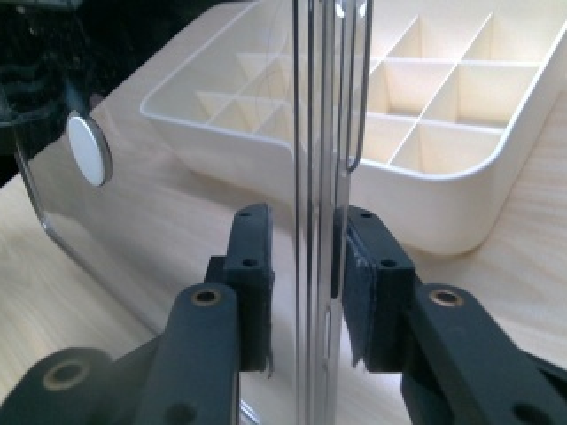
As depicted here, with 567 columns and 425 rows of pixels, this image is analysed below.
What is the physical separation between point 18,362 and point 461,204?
340 mm

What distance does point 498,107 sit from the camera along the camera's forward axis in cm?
27.4

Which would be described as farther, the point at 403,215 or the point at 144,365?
the point at 403,215

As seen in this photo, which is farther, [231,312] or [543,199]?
[543,199]

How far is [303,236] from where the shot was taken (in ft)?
0.276

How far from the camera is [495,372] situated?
53mm

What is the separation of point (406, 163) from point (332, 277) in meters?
0.175

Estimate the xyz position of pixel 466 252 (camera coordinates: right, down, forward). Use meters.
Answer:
(0.107, 0.023, 0.230)

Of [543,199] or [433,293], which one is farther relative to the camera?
[543,199]

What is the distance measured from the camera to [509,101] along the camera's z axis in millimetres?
266

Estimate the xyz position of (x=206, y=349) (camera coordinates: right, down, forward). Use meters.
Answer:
(-0.012, 0.021, 0.057)

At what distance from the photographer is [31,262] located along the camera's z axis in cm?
38.2

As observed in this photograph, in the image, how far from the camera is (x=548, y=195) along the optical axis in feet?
0.775

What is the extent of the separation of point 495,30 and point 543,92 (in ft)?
0.339

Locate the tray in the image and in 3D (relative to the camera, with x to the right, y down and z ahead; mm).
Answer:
[442, 107], at (109, -72, 268)

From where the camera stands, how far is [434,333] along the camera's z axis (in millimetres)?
63

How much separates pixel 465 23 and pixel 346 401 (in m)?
0.290

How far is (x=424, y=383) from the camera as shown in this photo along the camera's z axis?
0.069 metres

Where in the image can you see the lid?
[328, 107]
